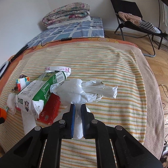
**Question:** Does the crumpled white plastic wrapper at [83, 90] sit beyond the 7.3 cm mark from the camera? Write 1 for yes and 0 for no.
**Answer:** 1

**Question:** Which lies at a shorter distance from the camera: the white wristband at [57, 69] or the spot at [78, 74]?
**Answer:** white wristband at [57, 69]

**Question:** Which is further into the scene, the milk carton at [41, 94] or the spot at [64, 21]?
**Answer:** spot at [64, 21]

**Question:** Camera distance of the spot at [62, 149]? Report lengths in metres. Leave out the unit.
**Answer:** 0.117

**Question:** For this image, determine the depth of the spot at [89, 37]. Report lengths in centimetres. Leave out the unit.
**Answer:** 40.9

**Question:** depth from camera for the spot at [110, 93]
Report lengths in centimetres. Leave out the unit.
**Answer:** 12.6

